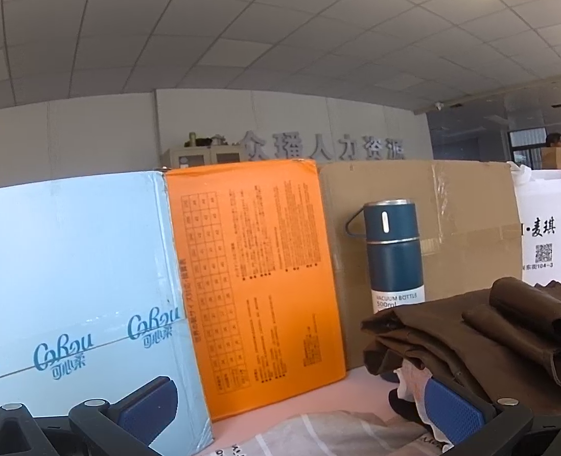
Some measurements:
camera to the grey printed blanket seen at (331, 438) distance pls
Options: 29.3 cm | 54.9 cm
29.3 cm
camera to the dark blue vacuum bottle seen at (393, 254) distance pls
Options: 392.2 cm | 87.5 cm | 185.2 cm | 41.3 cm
41.3 cm
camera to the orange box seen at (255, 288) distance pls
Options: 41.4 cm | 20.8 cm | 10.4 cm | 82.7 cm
41.4 cm
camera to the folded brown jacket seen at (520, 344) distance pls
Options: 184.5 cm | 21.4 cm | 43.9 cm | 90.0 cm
21.4 cm
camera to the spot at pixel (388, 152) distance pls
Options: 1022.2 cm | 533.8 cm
533.8 cm
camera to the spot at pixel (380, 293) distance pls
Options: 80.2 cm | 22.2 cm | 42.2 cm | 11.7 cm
42.2 cm
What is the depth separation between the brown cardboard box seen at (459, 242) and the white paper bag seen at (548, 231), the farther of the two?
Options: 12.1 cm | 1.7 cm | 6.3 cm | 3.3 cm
12.1 cm
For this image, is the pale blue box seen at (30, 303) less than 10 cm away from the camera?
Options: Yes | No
No
